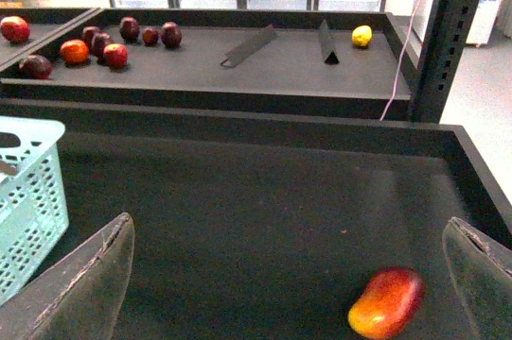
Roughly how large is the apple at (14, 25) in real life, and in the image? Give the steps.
Actual size ≈ 10.1 cm
Endpoints: (14, 16), (14, 42)
Size in the image = 42 − 16 = 26 px
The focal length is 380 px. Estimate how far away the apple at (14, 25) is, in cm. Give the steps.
Distance = focal length × actual size / size in the image = 380 × 10.1 / 26 = 147.6 cm
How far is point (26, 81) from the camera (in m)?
0.982
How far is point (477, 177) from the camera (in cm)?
64.5
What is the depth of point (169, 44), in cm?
133.2
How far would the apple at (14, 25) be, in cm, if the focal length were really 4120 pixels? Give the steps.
Distance = focal length × actual size / size in the image = 4120 × 10.1 / 26 = 1600.5 cm
